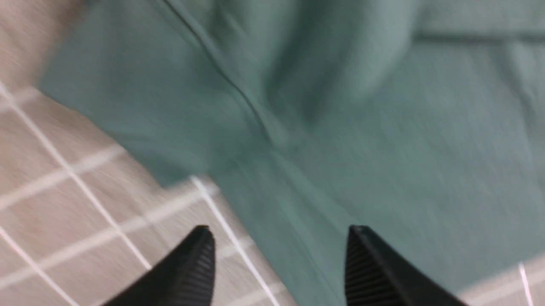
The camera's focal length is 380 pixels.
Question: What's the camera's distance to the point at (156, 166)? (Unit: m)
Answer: 0.184 metres.

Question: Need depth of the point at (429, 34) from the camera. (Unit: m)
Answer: 0.174 metres.

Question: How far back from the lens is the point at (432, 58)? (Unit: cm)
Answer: 17.9 centimetres.

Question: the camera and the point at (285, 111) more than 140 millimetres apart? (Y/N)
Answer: Y.

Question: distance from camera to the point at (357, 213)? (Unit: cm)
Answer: 20.9 centimetres.

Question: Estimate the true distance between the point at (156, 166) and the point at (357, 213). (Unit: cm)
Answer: 10.8 centimetres.

